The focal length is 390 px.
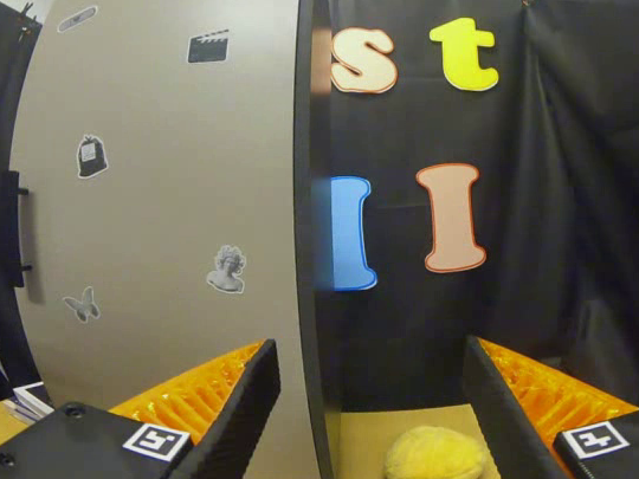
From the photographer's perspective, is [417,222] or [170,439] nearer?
[170,439]

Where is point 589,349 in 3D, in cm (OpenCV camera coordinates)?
(69.1, 36.8, 77.6)

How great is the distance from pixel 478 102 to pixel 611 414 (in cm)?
107.0

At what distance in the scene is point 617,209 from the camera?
64.4 cm

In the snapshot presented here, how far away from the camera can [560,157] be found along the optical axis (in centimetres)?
85.5

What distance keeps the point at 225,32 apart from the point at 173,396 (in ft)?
1.365

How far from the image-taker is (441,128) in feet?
3.154

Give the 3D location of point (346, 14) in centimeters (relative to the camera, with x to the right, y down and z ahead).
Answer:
(6.3, -80.3, 99.6)

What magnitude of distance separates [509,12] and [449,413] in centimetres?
138.5

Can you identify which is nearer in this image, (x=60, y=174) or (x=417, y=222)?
(x=60, y=174)

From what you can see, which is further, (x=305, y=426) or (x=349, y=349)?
(x=349, y=349)

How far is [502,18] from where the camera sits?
92.0cm

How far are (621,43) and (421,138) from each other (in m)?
0.605

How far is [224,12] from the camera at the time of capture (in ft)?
1.183

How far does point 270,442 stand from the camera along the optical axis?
420 millimetres

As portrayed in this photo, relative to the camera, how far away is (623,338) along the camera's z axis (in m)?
0.672

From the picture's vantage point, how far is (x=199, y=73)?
1.207 ft

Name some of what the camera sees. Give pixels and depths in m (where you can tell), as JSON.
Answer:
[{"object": "handle", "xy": [11, 237]}, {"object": "books", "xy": [27, 401]}, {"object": "door", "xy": [167, 225], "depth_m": 0.384}]
